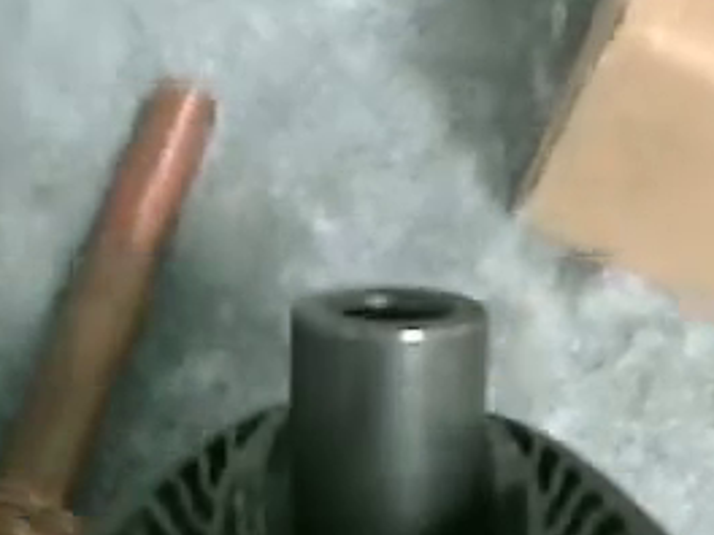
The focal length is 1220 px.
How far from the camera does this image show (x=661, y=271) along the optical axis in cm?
17.2

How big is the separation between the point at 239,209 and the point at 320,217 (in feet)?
0.038

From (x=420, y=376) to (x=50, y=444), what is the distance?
63 millimetres

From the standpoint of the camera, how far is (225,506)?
109mm

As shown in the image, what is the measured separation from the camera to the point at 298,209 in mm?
177

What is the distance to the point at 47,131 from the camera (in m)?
0.178

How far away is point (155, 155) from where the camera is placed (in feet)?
0.565

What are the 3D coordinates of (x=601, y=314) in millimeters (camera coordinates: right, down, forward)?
(35, 7, 175)

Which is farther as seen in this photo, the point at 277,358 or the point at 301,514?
the point at 277,358

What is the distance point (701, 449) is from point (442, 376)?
0.073 m

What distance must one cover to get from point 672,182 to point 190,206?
0.222 feet

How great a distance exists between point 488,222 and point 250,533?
0.079m

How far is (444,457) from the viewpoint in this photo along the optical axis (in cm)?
11.1

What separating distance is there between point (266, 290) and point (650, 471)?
59mm

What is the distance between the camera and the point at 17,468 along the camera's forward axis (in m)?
0.151

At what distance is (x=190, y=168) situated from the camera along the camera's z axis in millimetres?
175

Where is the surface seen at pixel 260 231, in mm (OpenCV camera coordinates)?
(-14, -5, 175)

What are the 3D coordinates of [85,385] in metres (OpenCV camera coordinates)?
(-0.034, 0.015, 0.157)

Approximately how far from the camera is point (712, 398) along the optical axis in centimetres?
17.2
